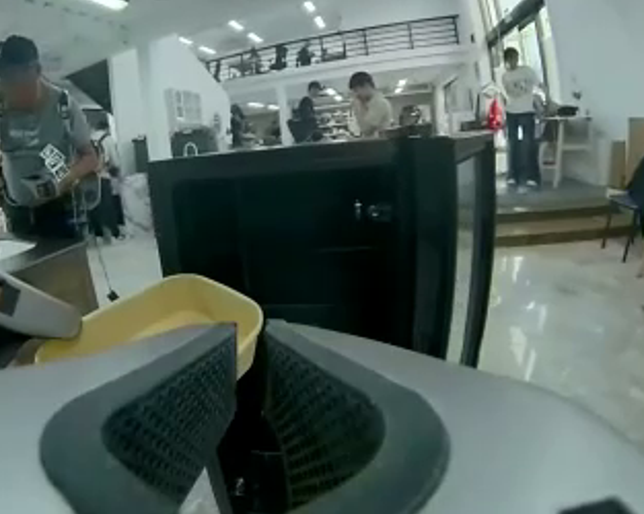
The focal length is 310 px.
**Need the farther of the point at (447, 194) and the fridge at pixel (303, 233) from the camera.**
The fridge at pixel (303, 233)

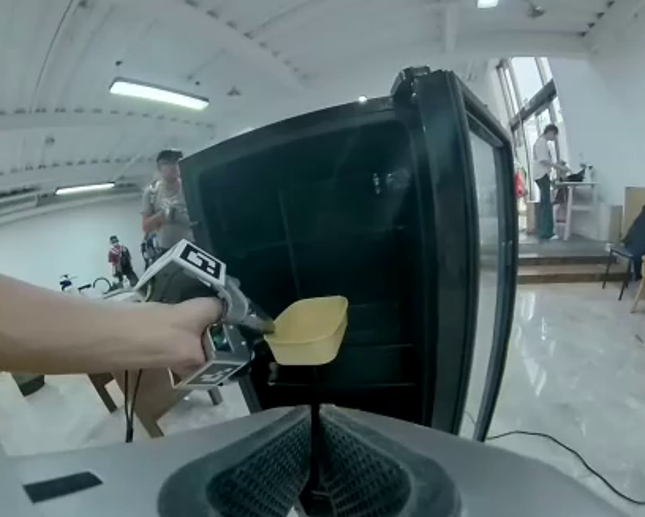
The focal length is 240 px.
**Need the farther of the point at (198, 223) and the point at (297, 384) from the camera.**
The point at (297, 384)

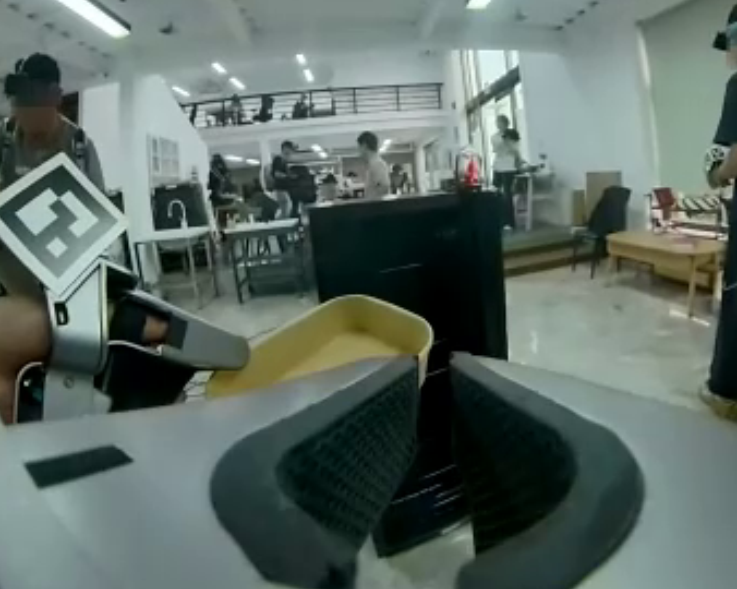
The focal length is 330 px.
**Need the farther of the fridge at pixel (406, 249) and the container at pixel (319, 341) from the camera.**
The fridge

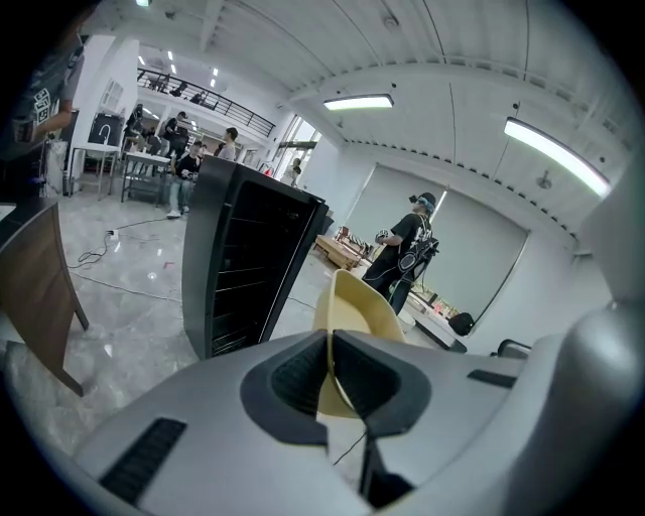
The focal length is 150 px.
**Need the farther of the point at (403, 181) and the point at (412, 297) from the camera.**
The point at (403, 181)

